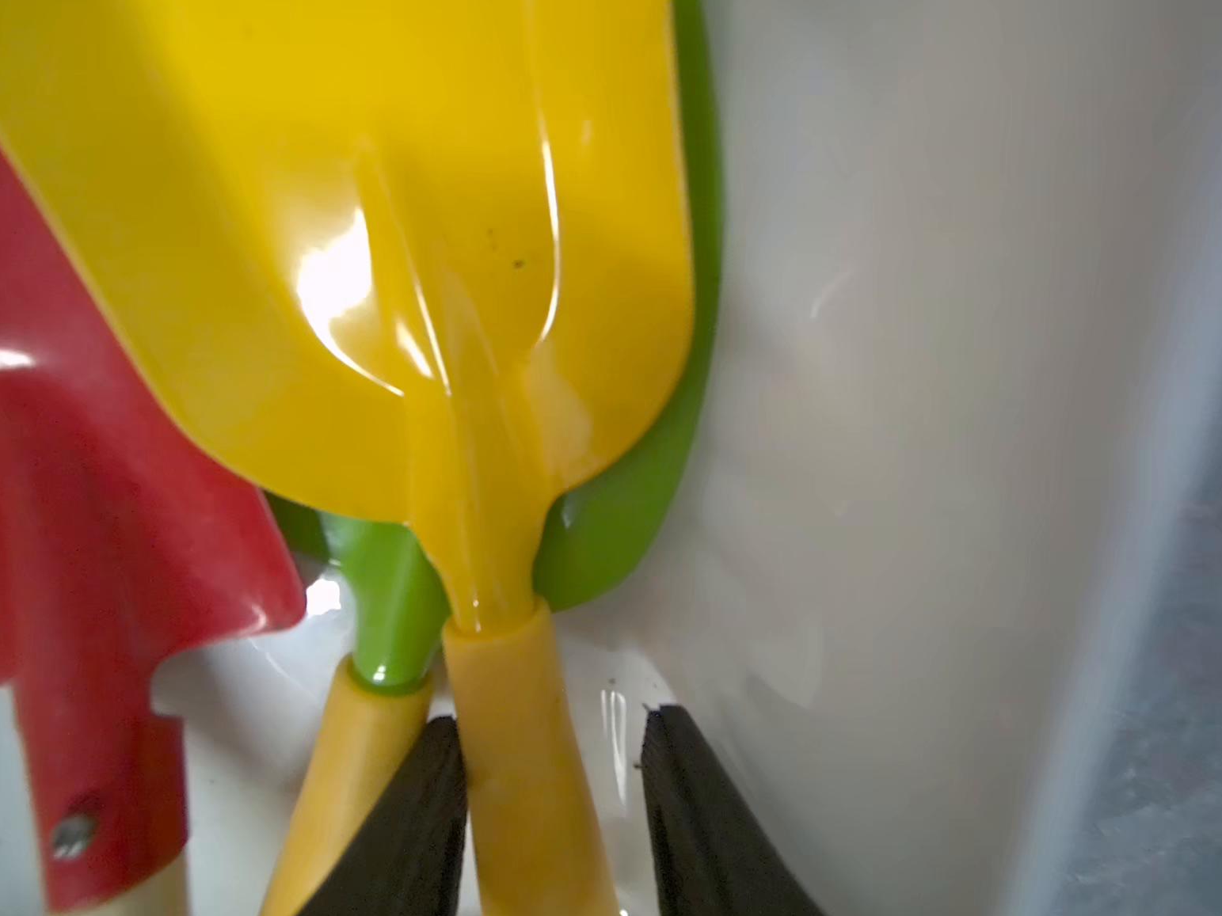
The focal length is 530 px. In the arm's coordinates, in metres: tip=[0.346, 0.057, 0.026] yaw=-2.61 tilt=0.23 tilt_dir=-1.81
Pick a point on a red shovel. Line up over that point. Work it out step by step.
Red shovel: pixel (38, 545)
Where the gripper would land: (559, 758)
Error right in the image ≈ -0.072 m
Error up in the image ≈ 0.043 m
Image right, in the arm's axes = (cos(yaw), sin(yaw)) = (cos(-2.61), sin(-2.61)) = (-0.862, -0.507)
Image up, in the arm's axes = (-sin(yaw), cos(yaw)) = (0.507, -0.862)
Move = error right · image right + error up · image up = -0.072 · (-0.862, -0.507) + 0.043 · (0.507, -0.862) = (0.084, -0.001) m
Goal = tip + move = (0.346, 0.057) + (0.084, -0.001) = (0.430, 0.056) m
Distance to move = √(0.084² + (-0.001)²) = 0.084 m
Lined up to begin with (within 0.02 m)? 0.084 ≥ 0.02, so no
